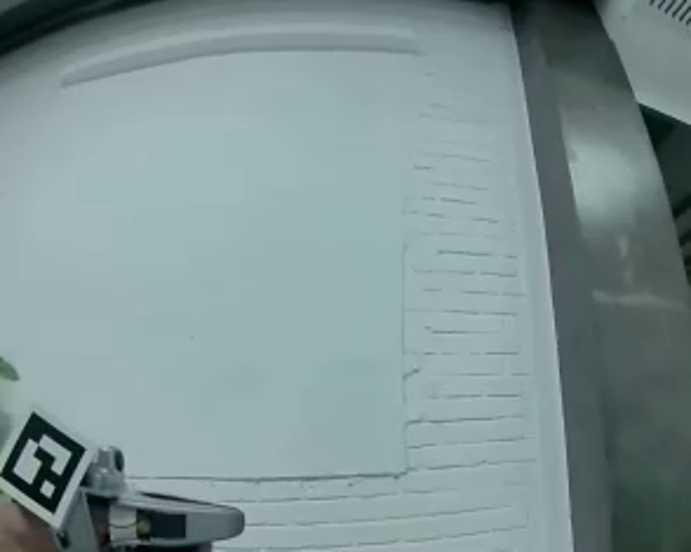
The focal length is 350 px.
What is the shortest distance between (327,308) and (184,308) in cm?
42.5

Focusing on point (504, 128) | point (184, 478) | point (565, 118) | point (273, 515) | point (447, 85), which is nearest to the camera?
point (273, 515)

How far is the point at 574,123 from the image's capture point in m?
1.00

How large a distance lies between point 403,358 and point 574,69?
123.4 centimetres

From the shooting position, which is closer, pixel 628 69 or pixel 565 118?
pixel 565 118

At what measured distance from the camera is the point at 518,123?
4.290 ft

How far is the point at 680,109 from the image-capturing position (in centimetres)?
133.3

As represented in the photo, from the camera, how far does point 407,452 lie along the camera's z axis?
2.748ft

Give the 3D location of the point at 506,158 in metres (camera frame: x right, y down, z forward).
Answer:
(0.540, -0.452, 1.227)

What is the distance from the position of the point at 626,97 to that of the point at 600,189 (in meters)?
0.56

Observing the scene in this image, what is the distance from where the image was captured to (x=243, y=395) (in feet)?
3.15

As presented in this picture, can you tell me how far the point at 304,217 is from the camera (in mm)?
1176

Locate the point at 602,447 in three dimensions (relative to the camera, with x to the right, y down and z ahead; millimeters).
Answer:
(560, 368, 584)

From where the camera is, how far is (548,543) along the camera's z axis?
0.66m

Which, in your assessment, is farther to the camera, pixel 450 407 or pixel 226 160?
pixel 226 160

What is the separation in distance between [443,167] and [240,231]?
26.41 inches

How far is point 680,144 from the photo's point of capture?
1462 millimetres

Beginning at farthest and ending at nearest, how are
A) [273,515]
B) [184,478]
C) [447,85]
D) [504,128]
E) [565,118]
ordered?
[447,85] → [504,128] → [565,118] → [184,478] → [273,515]

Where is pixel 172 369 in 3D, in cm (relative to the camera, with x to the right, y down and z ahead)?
(-49.6, 23.4, 102.3)

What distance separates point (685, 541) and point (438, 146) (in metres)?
1.45

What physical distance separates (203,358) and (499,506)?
91.0 cm

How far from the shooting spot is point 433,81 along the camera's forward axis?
143.0cm

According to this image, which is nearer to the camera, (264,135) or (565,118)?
(565,118)
